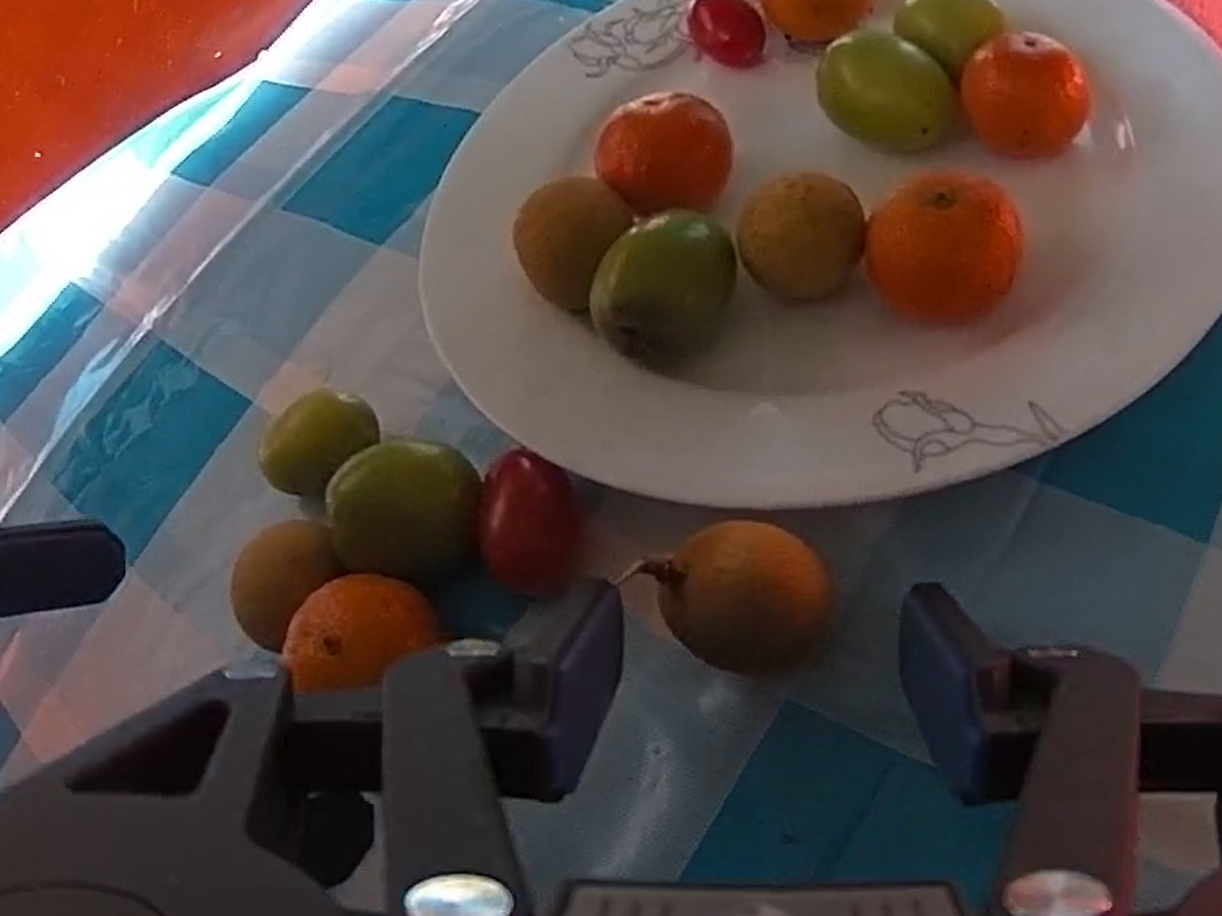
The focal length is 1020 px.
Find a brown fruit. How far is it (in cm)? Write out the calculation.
Location: (744, 590)
Endpoints: (701, 529), (794, 667)
Span in the image = √((794 − 701)² + (667 − 529)²) = 166 px
True span ≈ 2.8 cm
Distance = focal length × true span ÷ span in the image = 1020 × 2.8 ÷ 166 = 17.2 cm
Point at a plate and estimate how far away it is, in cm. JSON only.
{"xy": [1180, 320], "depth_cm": 18.1}
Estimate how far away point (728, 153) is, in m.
0.23
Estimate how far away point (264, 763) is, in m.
0.07
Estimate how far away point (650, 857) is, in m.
0.16
